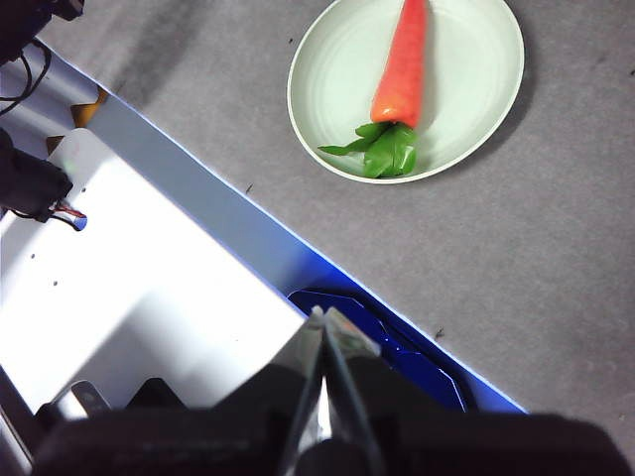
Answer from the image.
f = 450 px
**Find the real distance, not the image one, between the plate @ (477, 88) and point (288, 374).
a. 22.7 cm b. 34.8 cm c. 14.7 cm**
b

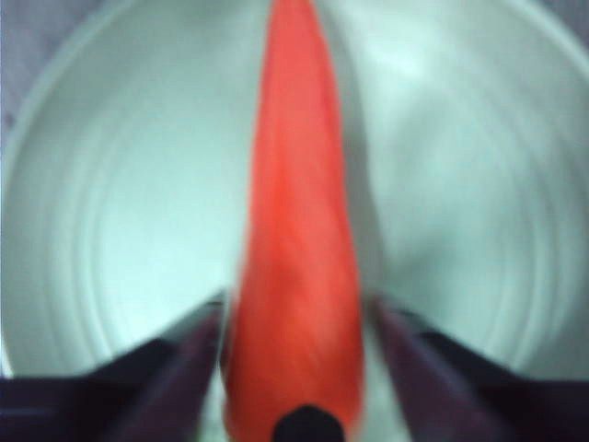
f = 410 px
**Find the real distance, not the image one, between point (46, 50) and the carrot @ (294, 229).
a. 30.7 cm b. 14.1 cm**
b

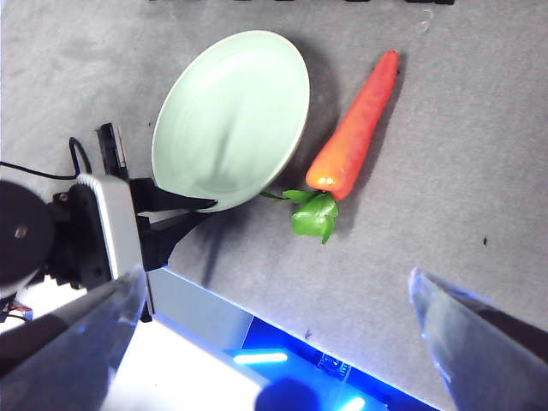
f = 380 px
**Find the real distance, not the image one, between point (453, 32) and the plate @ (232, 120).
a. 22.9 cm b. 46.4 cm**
a

